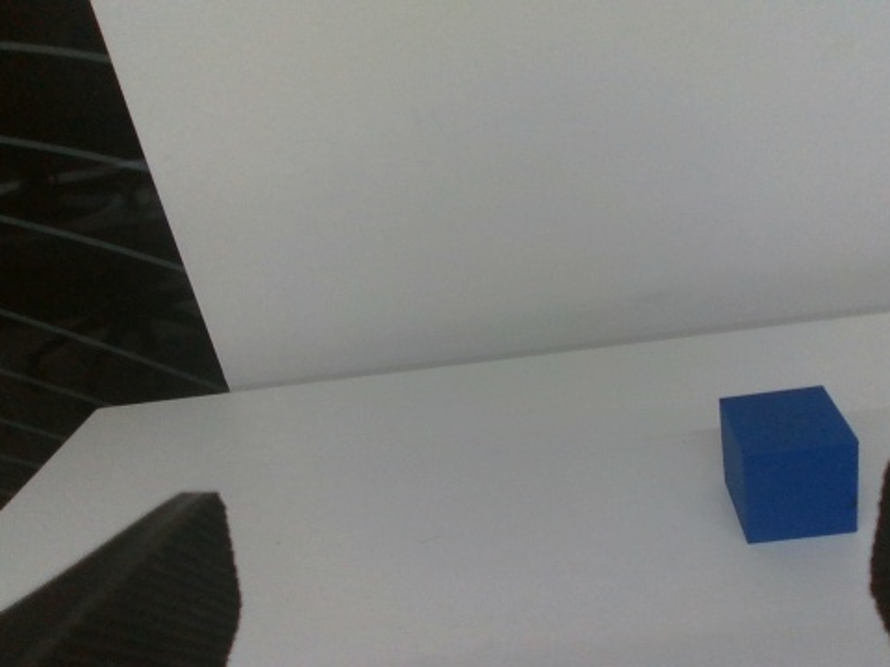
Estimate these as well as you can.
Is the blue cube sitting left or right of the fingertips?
right
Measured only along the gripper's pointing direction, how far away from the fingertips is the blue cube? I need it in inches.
approximately 9 inches
